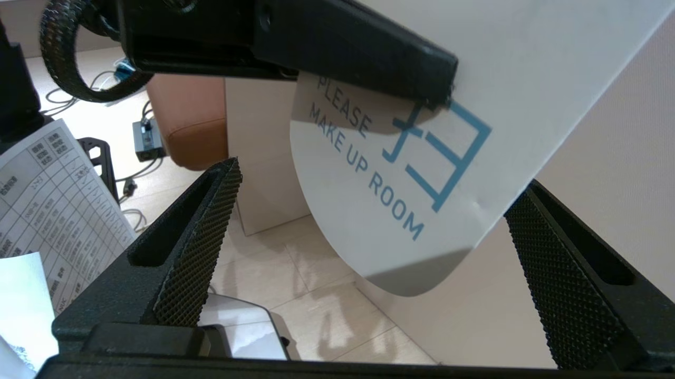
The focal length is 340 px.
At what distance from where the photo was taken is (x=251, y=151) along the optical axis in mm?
892

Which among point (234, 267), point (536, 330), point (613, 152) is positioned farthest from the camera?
point (234, 267)

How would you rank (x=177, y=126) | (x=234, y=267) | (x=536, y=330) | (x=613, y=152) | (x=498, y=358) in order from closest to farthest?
(x=613, y=152), (x=536, y=330), (x=498, y=358), (x=177, y=126), (x=234, y=267)

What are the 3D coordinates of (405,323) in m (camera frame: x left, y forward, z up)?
(-0.167, 0.835, -0.334)

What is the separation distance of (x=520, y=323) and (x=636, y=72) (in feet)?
1.340

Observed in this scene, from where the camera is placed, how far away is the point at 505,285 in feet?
1.738

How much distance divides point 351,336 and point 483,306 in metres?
0.395

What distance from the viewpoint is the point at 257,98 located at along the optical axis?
799 mm

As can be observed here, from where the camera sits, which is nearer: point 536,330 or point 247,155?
point 536,330

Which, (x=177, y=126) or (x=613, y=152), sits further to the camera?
(x=177, y=126)

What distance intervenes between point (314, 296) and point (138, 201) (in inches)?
28.60

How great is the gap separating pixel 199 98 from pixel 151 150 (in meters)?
0.581

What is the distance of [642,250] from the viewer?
0.354m

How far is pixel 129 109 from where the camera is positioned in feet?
5.082

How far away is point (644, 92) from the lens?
29.0 centimetres

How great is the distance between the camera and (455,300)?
2.106 ft

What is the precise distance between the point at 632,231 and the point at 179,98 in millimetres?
896

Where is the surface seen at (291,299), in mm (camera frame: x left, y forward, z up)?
(128, 950, -310)

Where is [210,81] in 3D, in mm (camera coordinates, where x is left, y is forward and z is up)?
(329, 880, 279)

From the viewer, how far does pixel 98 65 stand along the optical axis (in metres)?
1.766

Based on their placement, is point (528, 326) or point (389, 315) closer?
point (528, 326)

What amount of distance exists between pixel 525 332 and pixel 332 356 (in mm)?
467

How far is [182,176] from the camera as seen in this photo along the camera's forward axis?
1278 mm
